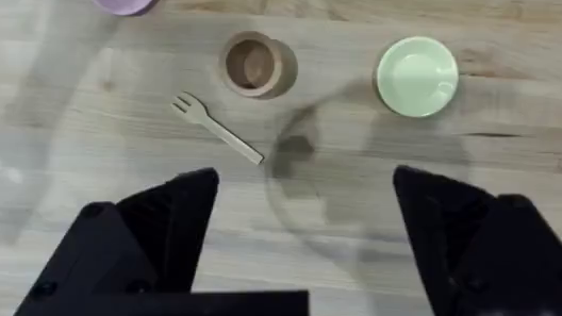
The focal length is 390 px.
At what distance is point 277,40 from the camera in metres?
0.363

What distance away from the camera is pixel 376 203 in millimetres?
409

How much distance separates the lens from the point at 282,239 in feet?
1.393

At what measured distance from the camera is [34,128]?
1.447 ft

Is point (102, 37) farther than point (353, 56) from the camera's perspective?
Yes

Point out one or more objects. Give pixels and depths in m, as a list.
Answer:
- yellow-green plate (416, 75): 0.384 m
- container (253, 64): 0.394 m
- fork (218, 132): 0.416 m

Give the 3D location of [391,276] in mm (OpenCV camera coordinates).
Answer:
(119, 127, 416)

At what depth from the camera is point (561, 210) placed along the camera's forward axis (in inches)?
15.29

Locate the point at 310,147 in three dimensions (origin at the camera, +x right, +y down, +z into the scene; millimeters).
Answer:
(31, -11, 410)

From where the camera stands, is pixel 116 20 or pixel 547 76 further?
pixel 116 20

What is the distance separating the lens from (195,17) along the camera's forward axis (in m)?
0.409

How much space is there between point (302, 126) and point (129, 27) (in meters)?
0.211

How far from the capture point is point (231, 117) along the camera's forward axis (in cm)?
41.6

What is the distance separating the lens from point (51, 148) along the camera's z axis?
1.448ft

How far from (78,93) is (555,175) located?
20.07 inches

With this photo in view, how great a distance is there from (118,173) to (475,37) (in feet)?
1.318

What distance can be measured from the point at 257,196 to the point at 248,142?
59mm

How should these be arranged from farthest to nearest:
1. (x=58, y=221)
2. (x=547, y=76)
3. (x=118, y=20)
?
(x=58, y=221)
(x=118, y=20)
(x=547, y=76)
